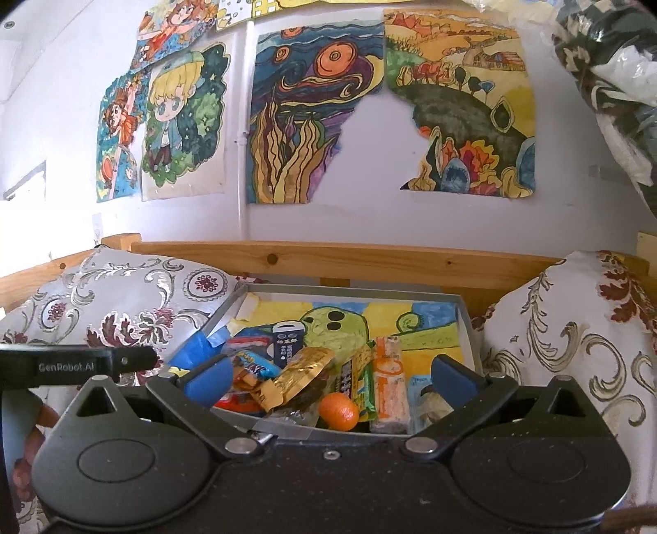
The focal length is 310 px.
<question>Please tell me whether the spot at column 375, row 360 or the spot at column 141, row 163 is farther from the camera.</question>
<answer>The spot at column 141, row 163 is the farther one.</answer>
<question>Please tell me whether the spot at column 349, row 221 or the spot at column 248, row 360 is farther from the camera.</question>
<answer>The spot at column 349, row 221 is the farther one.</answer>
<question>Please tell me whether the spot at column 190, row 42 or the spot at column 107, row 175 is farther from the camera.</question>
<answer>The spot at column 107, row 175 is the farther one.</answer>
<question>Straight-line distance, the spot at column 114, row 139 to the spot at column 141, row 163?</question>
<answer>It comes to 6.4 in.</answer>
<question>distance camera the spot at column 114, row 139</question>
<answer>Close to 24.3 in.</answer>
